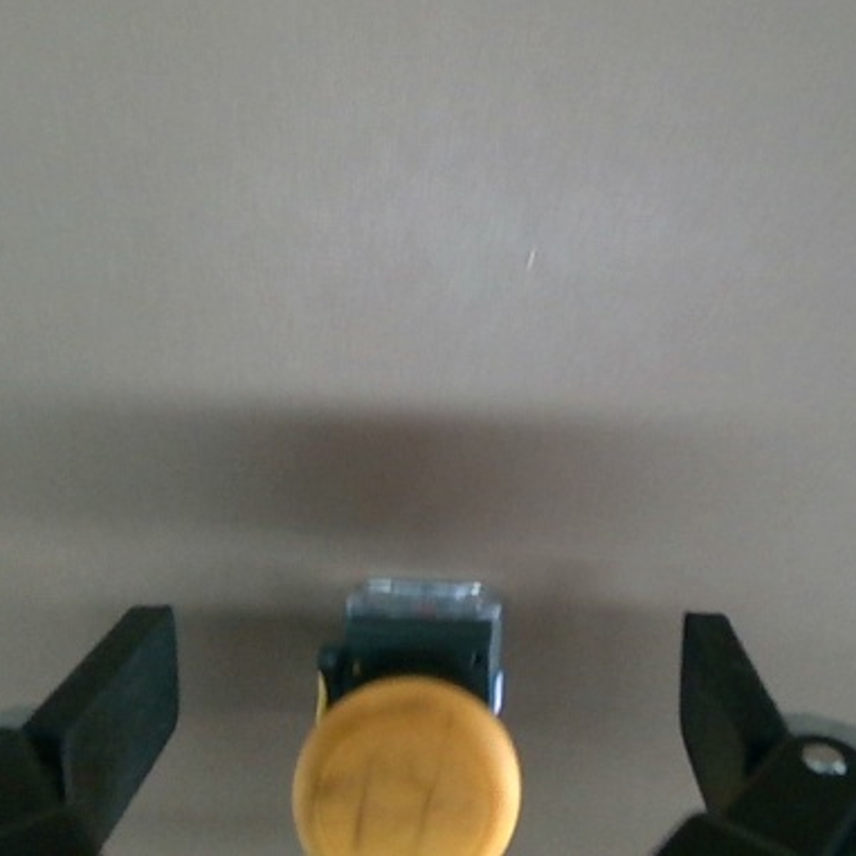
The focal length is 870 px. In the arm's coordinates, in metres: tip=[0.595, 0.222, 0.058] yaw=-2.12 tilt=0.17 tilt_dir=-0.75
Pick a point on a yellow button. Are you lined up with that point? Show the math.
Yellow button: at (407, 767)
Spot straight below the gripper: (443, 564)
Offset right in the picture ≈ -0.005 m
Offset up in the picture ≈ -0.017 m
Picture right, in the arm's axes = (cos(yaw), sin(yaw)) = (cos(-2.12), sin(-2.12)) = (-0.522, -0.853)
Picture up, in the arm's axes = (-sin(yaw), cos(yaw)) = (0.853, -0.522)
Move = offset right × picture right + offset up × picture up = -0.005 × (-0.522, -0.853) + (-0.017) × (0.853, -0.522) = (-0.012, 0.013) m
Goal = tip + move = (0.595, 0.222) + (-0.012, 0.013) = (0.583, 0.235) m
Distance to move = √((-0.012)² + 0.013²) = 0.018 m
Lined up (within 0.02 m)? 0.018 < 0.02, so yes
